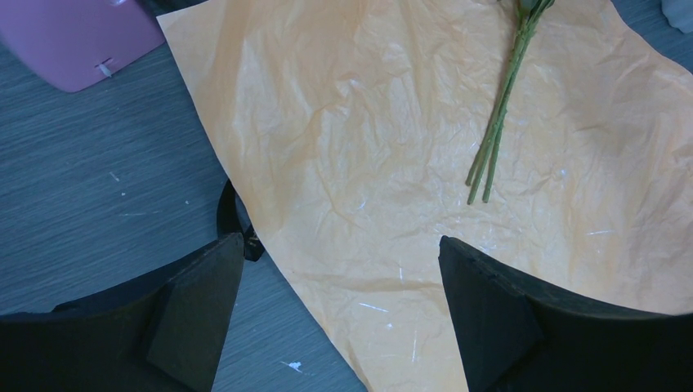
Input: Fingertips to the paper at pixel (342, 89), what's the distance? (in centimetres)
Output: 21.3 centimetres
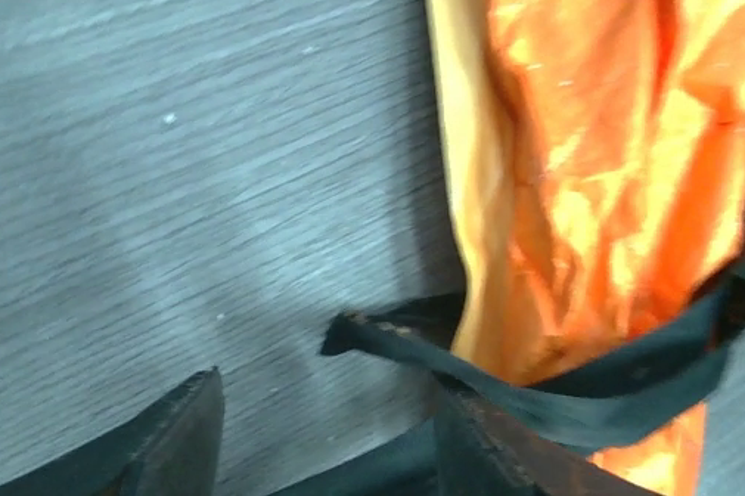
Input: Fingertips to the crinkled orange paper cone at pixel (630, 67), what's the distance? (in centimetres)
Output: 10.7 centimetres
